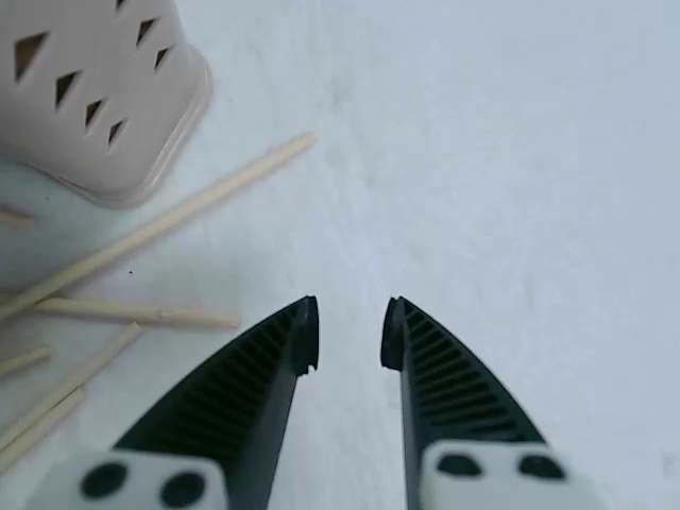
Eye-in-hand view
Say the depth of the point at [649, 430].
The estimated depth of the point at [649, 430] from the camera is 0.208 m.
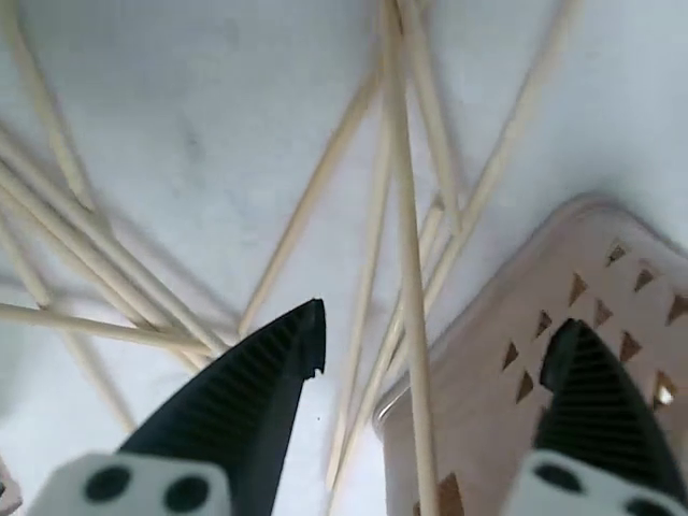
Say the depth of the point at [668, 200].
The estimated depth of the point at [668, 200] from the camera is 0.184 m.
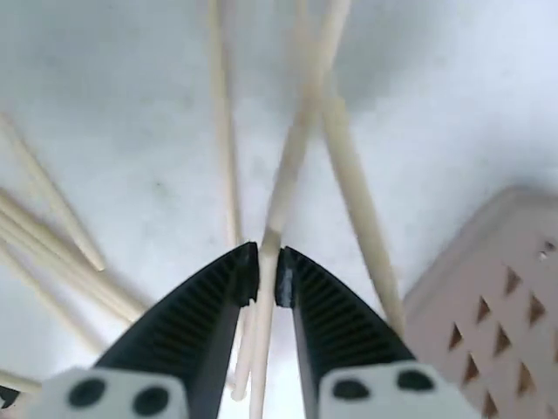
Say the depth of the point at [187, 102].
The estimated depth of the point at [187, 102] from the camera is 0.143 m.
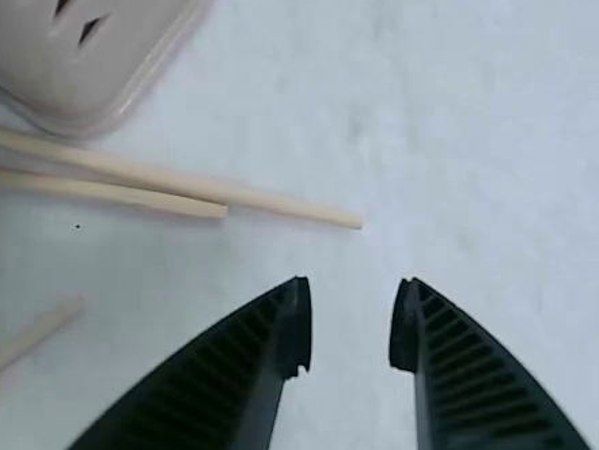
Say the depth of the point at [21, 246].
The estimated depth of the point at [21, 246] from the camera is 0.183 m.
